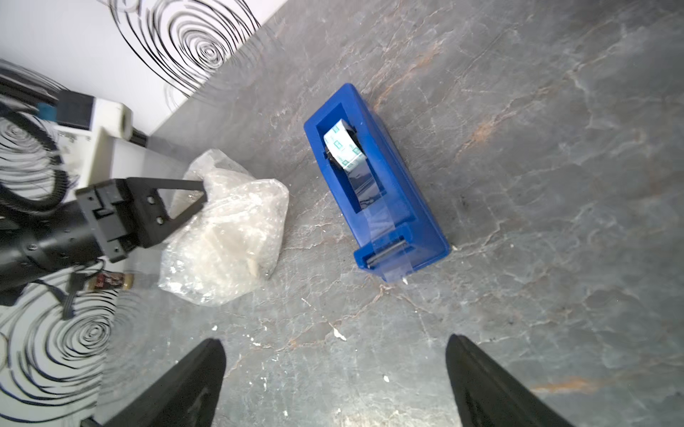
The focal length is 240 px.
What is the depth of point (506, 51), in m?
0.200
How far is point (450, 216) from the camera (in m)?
0.199
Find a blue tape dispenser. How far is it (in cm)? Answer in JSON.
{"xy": [373, 185], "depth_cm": 18.8}
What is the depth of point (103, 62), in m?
0.575
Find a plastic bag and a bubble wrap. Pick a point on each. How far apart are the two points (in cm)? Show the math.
Plastic bag: pixel (226, 242), depth ≈ 24.9 cm
Bubble wrap: pixel (229, 206), depth ≈ 22.8 cm
Gap in the image plane ≈ 3.7 cm
Depth gap = 24.9 − 22.8 = 2.1 cm
Total distance = √(gap in the image plane² + depth gap²) = √(3.7² + 2.1²) = 4.3 cm
